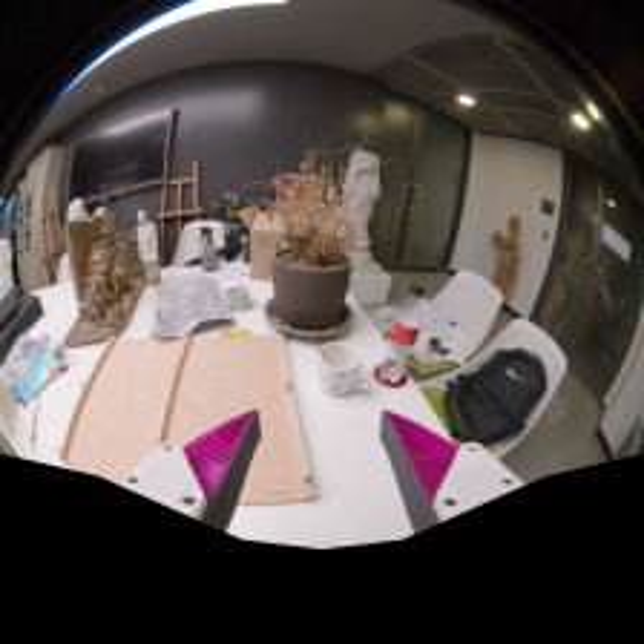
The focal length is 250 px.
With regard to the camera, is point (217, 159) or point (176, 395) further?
point (217, 159)

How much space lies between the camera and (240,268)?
3.657 feet

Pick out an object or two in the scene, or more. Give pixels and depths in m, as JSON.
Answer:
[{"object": "easel", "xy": [179, 202], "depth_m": 2.031}, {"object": "white statue", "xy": [363, 196], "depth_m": 2.176}, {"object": "black backpack", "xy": [495, 398], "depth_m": 0.733}, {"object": "white table", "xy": [323, 418], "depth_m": 0.480}, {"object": "dry brown plant", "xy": [314, 234], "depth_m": 0.640}]

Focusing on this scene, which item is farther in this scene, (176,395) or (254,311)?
(254,311)

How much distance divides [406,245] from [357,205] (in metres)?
1.452

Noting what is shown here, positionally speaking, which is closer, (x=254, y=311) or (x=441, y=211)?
(x=254, y=311)

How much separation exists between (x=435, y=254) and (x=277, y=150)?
9.230 ft

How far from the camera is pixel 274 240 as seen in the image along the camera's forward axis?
91.1 cm

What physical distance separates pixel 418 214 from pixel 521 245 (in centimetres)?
159.3

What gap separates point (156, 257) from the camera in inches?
32.60

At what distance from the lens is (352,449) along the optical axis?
1.385ft

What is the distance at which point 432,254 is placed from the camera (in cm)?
362.8

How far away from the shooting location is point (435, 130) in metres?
2.473

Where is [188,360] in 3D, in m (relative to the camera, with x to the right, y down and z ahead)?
(-0.341, 0.101, 0.562)

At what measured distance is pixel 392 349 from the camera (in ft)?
1.728

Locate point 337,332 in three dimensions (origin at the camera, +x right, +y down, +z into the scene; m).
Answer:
(0.039, 0.032, 0.693)

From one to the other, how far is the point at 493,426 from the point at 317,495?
2.364 feet

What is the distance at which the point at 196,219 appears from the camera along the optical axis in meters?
2.208
